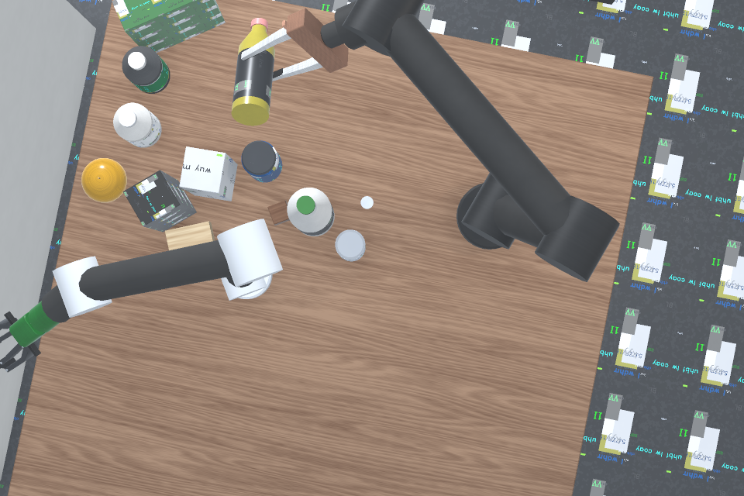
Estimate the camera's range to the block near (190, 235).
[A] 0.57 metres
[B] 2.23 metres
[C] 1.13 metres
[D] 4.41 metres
B
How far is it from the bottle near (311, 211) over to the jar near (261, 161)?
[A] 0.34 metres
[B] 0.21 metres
B
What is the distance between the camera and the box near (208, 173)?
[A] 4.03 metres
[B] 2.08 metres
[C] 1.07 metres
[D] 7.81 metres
B
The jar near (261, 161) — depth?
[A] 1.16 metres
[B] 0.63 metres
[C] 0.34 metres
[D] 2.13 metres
D
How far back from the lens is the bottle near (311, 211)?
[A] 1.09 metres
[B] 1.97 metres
B
